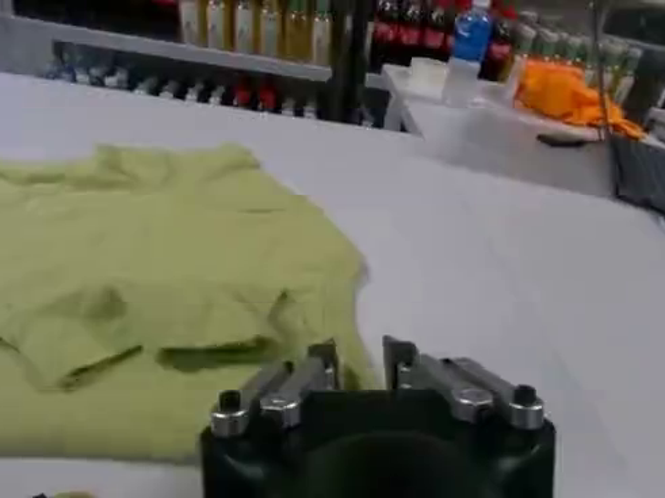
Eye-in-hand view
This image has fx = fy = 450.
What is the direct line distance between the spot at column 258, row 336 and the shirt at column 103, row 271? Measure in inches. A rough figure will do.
Around 5 inches, point to point.
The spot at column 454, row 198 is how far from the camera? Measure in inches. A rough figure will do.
About 21 inches from the camera.
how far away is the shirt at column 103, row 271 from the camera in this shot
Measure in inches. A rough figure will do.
The camera is 12 inches from the shirt at column 103, row 271.
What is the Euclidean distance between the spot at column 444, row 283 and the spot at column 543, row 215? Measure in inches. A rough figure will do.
About 9 inches apart.
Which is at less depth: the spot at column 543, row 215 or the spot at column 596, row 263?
The spot at column 596, row 263 is nearer.
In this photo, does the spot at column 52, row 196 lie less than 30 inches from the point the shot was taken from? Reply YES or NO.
YES.
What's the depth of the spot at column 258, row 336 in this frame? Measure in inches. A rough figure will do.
The spot at column 258, row 336 sits about 11 inches away.
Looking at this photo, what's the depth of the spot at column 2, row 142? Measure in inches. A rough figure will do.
It's roughly 18 inches from the lens.
